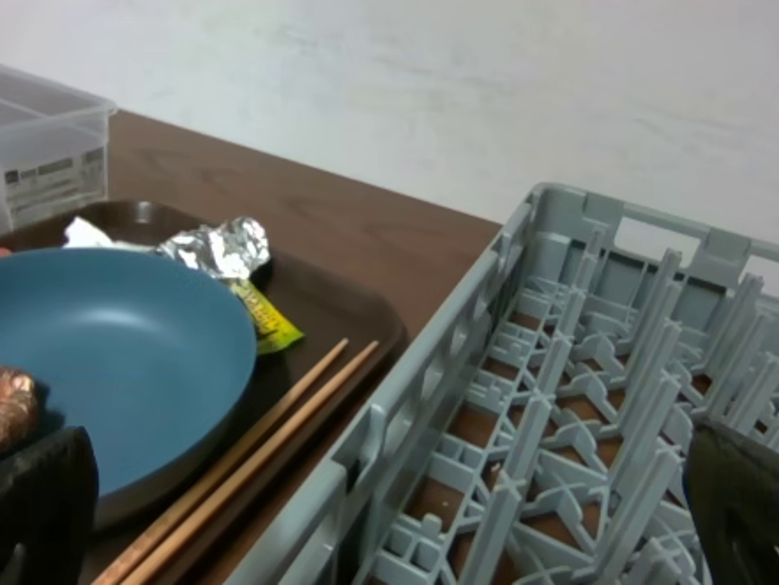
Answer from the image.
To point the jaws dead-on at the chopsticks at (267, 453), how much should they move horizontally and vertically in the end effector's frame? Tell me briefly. Shift 68 millimetres left and 146 millimetres down.
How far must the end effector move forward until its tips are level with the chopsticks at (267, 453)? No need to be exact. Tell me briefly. It's 161 millimetres.
